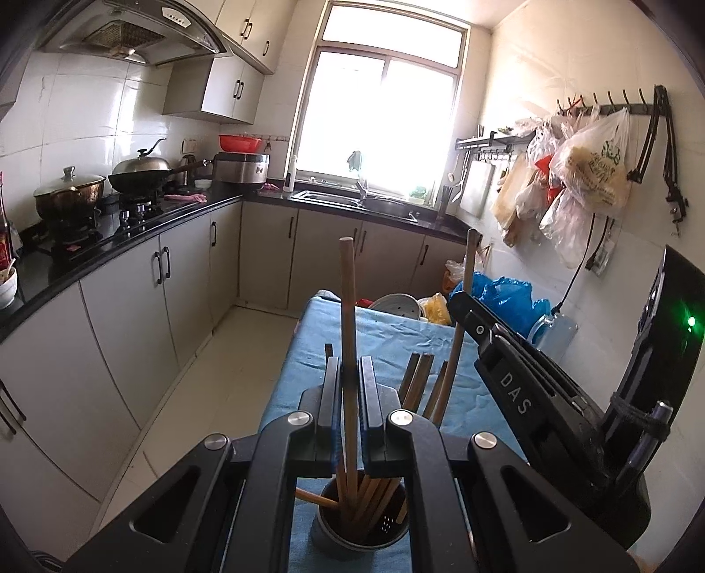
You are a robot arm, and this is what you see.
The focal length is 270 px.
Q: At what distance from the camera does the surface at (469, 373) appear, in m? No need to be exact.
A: Approximately 0.52 m
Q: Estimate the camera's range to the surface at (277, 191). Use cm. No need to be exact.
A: Approximately 165 cm
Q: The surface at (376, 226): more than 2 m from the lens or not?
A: Nope
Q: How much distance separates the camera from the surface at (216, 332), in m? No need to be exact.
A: Approximately 1.48 m
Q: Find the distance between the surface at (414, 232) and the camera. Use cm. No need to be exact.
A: Approximately 148 cm
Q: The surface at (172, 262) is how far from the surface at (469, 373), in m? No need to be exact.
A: Approximately 1.07 m
